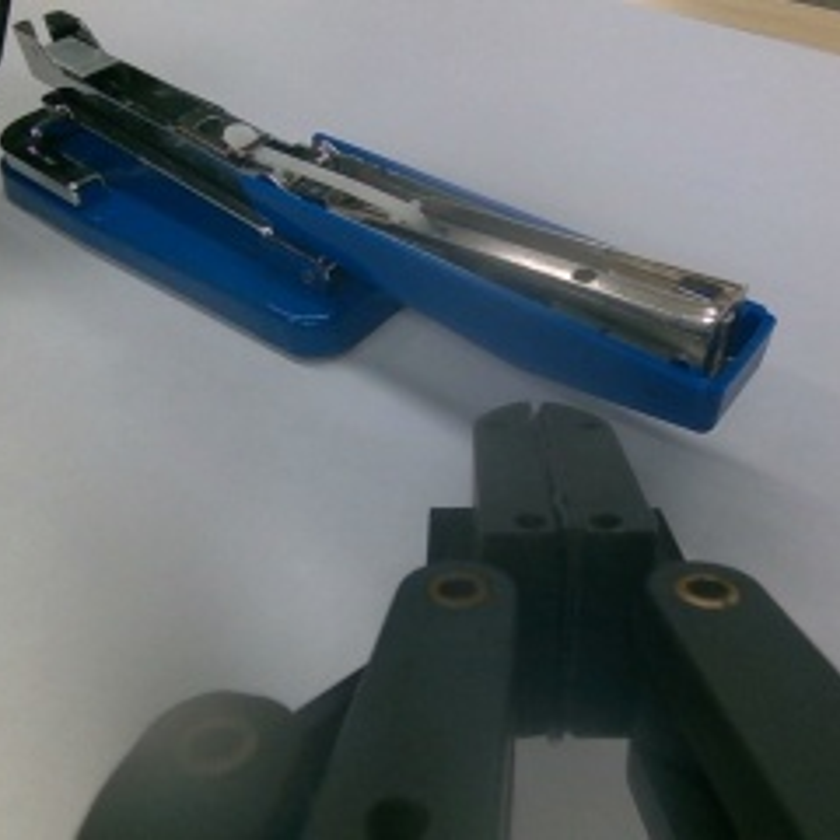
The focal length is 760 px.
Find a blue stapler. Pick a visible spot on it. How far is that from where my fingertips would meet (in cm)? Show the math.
Where the fingertips would meet: pixel (528, 463), depth ≈ 11.2 cm
Blue stapler: pixel (306, 236), depth ≈ 16.6 cm
Ahead = object depth - fingertip depth = 16.6 - 11.2 = 5.4 cm
Right of the fingertips ≈ -4.4 cm
Down from the fingertips ≈ -4.6 cm
Straight-line distance = sqrt(ahead^2 + right^2 + down^2) = sqrt(5.4^2 + (-4.4)^2 + (-4.6)^2) = 8.3 cm
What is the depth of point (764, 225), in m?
0.206
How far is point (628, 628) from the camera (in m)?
0.074
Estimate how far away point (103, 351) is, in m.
0.177
